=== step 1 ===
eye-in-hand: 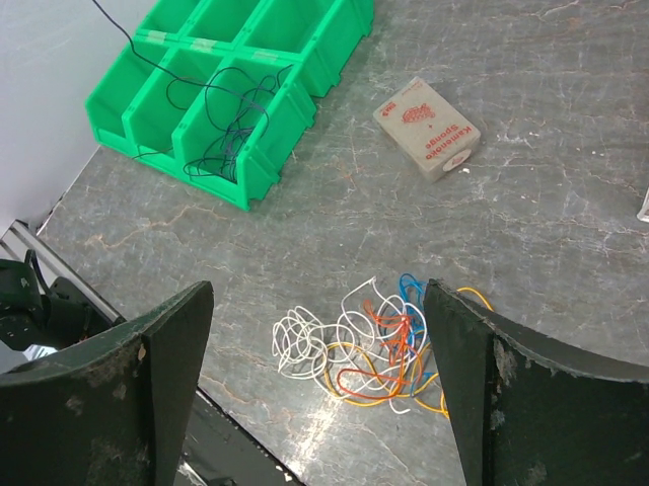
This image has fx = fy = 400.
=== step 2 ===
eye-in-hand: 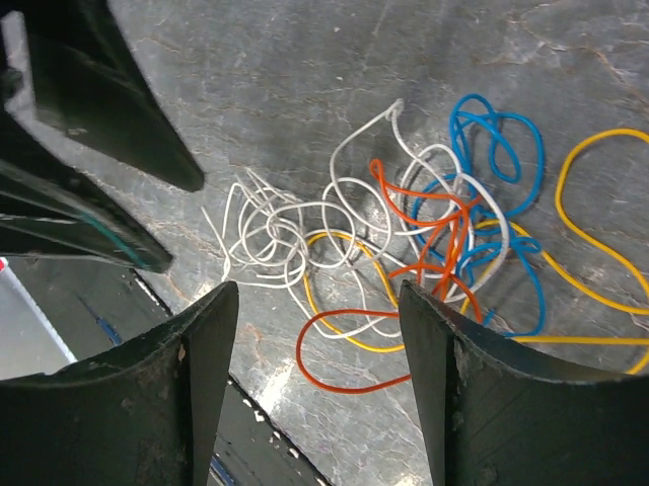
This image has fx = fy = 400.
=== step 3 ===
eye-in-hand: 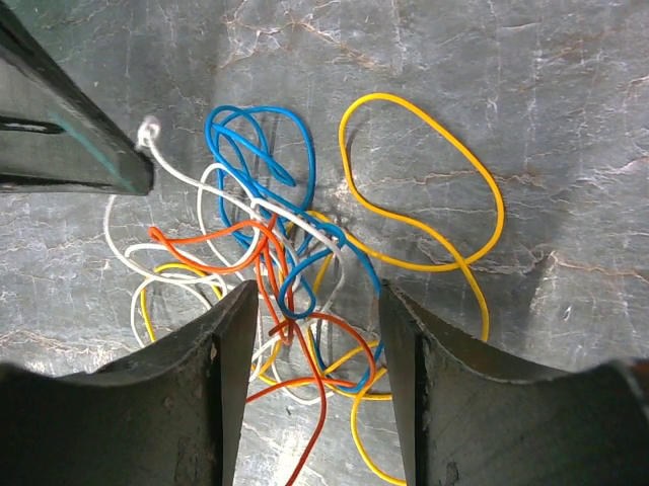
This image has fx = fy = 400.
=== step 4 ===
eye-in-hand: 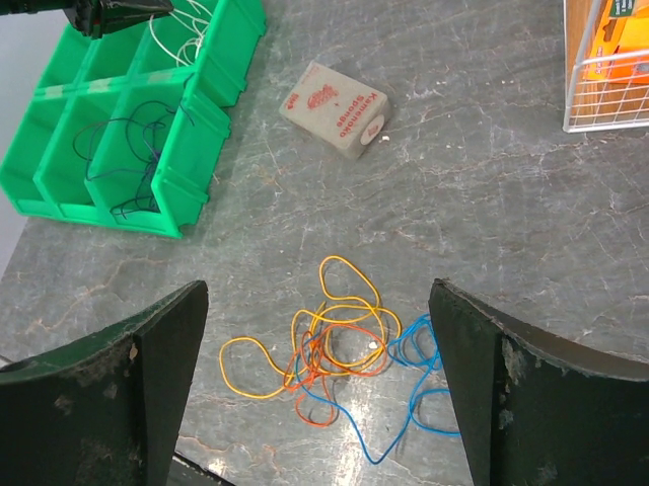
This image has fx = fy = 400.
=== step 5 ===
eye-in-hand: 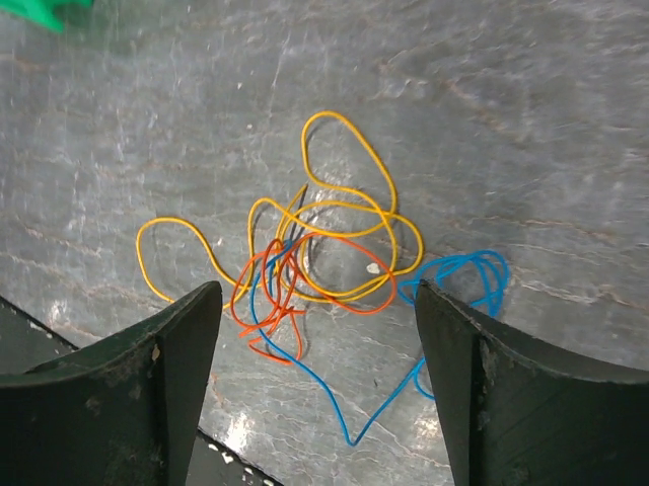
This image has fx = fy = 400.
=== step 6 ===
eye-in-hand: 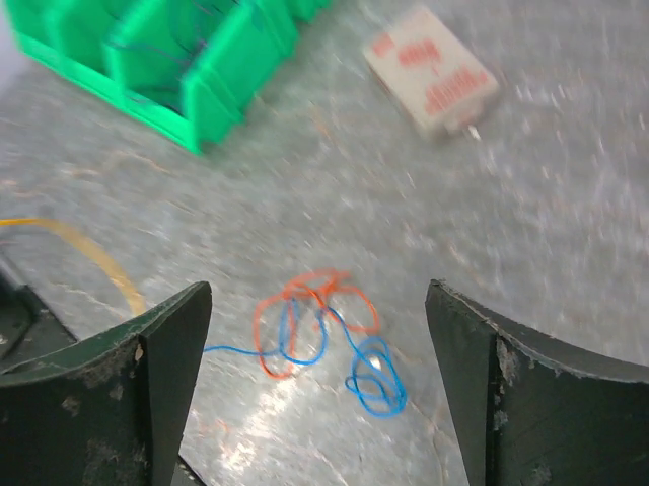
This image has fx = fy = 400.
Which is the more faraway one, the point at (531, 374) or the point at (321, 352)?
the point at (321, 352)
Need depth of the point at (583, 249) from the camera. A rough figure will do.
Close to 27 cm.
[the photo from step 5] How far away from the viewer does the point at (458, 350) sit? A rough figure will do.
Depth: 10 cm.
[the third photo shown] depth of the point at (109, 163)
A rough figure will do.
Roughly 15 cm.
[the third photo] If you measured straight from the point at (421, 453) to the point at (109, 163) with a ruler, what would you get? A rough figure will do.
Around 14 cm, point to point.
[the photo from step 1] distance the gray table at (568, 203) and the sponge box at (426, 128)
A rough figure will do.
~16 cm
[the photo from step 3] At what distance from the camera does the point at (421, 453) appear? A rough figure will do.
The depth is 9 cm.
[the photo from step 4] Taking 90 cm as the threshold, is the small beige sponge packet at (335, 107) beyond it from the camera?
nope
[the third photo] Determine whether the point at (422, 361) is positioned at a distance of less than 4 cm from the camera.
nope
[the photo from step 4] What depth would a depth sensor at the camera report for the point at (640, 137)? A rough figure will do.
It's roughly 30 cm from the lens.
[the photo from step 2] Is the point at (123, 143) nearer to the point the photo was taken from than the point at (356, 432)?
yep
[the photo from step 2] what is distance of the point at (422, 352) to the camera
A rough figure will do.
Its depth is about 12 cm.
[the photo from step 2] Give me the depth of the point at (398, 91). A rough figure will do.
I'd estimate 20 cm.
